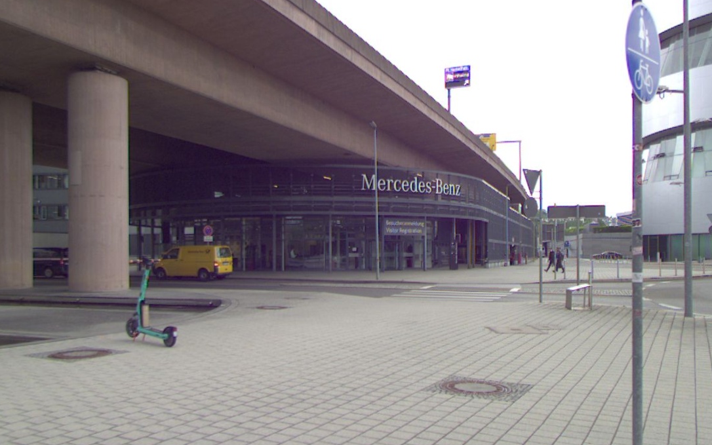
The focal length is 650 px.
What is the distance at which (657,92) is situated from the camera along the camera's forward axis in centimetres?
420

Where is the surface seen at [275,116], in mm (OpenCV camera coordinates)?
(-4066, -5067, 32802)

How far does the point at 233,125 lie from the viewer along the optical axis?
33909 mm

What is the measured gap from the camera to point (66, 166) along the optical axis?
884 inches

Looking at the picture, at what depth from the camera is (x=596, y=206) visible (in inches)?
997

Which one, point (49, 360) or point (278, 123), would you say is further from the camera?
point (278, 123)

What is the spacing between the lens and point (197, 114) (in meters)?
31.3

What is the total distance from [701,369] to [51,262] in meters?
38.6

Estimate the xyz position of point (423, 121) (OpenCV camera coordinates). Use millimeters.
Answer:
(4873, -6966, 47039)

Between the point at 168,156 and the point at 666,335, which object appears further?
the point at 168,156

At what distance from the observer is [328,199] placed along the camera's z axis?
44534 mm

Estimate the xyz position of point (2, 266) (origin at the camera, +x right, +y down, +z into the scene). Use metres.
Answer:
(-13.07, 1.56, 24.02)

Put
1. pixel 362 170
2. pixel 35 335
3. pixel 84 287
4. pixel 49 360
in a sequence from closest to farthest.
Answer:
pixel 49 360
pixel 35 335
pixel 84 287
pixel 362 170

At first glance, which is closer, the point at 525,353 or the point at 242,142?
the point at 525,353

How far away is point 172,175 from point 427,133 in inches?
770

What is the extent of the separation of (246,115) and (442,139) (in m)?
26.0

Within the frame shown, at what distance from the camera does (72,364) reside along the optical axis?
7602mm

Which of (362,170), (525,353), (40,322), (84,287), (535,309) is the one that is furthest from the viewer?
(362,170)

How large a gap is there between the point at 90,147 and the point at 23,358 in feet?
51.4

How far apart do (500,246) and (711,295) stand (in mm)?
42465

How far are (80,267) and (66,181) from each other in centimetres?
290

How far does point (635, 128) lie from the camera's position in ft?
13.2

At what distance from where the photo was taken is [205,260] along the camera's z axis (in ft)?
119
